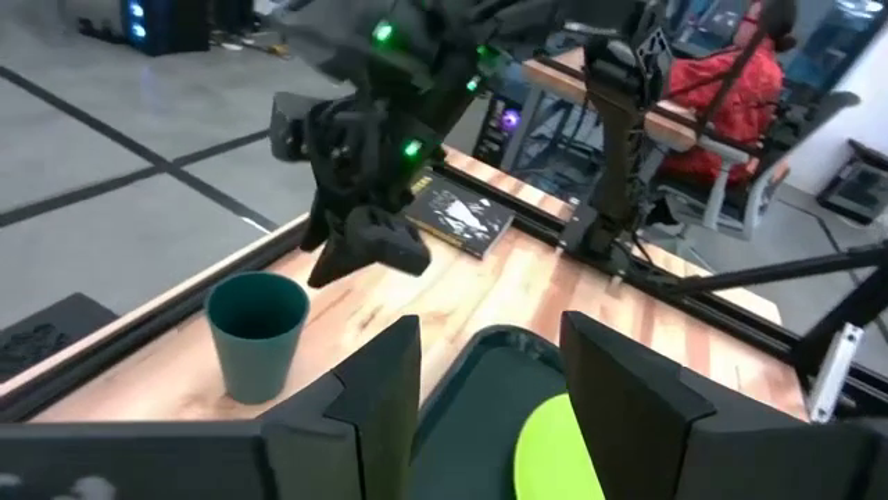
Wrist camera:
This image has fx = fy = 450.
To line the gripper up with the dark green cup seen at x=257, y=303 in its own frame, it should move 18.7 centimetres left and 12.8 centimetres down.
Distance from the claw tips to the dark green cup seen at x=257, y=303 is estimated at 35.7 centimetres.
